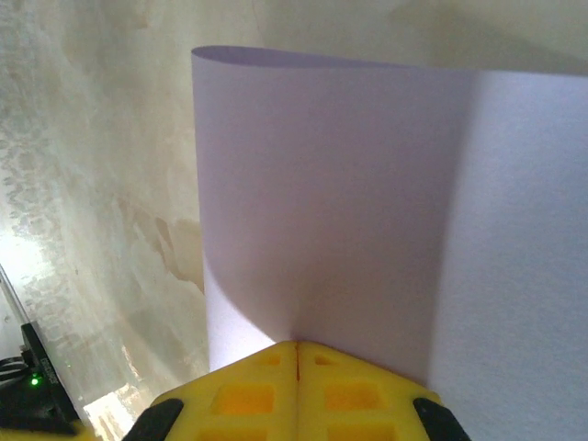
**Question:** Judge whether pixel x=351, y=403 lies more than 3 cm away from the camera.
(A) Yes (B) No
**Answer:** (A)

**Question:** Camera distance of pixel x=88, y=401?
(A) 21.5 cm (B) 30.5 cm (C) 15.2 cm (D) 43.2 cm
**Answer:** (B)

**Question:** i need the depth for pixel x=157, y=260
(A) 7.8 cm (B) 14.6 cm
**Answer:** (B)

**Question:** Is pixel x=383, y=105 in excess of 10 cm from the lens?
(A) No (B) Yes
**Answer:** (A)

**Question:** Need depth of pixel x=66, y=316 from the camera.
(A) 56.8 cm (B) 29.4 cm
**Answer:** (B)

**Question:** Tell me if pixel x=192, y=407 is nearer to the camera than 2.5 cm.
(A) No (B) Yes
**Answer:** (A)

